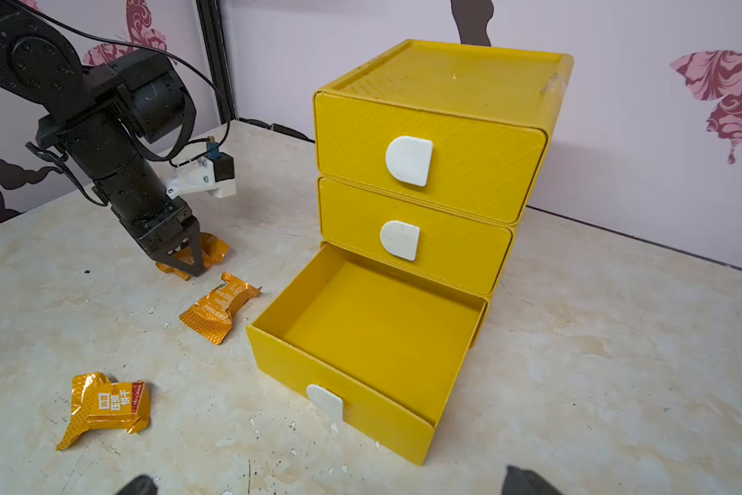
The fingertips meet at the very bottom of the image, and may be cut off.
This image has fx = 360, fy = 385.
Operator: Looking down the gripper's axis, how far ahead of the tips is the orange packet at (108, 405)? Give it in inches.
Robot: 7.4 in
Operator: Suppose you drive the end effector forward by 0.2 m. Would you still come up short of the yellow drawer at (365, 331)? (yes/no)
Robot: yes
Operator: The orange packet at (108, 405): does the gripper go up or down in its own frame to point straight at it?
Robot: down
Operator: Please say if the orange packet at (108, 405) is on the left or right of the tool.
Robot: left
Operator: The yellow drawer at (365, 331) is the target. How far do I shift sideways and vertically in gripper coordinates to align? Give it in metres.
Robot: right by 0.034 m, down by 0.140 m
